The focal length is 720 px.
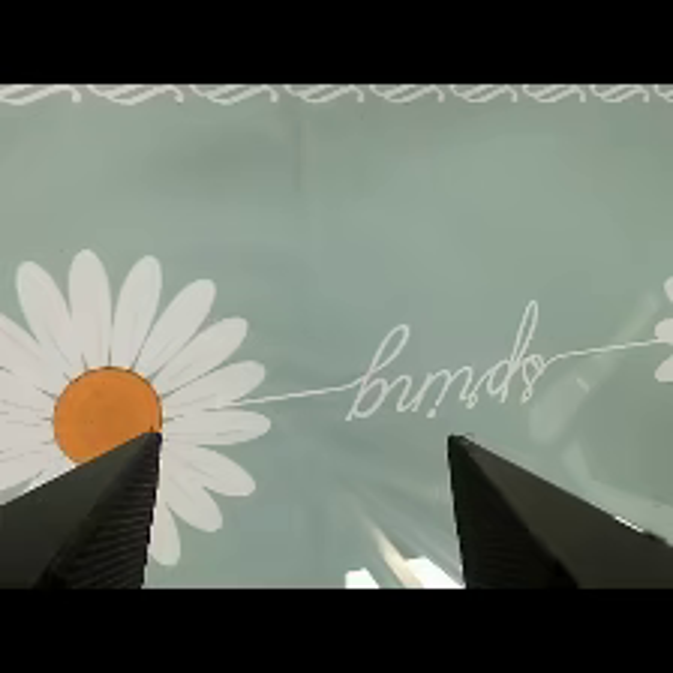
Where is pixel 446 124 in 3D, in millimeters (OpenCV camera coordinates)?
(53, -90, 289)

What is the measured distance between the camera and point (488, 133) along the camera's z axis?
0.972ft

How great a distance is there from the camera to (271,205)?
268 millimetres

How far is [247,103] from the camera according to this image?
25.9 cm

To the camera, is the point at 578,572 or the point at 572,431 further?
the point at 572,431

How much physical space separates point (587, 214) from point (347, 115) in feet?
0.399

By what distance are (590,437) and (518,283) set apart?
8.4 cm

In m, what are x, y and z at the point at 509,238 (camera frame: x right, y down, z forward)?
(0.083, -0.047, 0.307)

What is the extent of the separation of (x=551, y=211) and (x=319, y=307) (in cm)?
11.5

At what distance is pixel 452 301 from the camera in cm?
30.0

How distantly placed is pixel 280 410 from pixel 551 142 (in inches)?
6.40

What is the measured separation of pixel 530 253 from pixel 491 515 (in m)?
0.231

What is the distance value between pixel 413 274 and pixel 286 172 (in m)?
0.066

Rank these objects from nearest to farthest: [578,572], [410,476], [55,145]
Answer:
[578,572], [55,145], [410,476]

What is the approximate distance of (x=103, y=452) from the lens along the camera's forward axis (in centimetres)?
25.4

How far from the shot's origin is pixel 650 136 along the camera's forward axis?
1.073ft

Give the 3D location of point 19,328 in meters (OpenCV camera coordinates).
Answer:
(-0.098, -0.006, 0.241)

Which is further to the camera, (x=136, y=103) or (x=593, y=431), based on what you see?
(x=593, y=431)

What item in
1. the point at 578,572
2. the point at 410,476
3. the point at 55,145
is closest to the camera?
the point at 578,572

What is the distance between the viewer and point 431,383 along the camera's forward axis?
0.302 meters

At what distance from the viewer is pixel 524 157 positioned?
304 millimetres

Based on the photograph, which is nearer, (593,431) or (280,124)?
(280,124)

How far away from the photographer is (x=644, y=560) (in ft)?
0.260
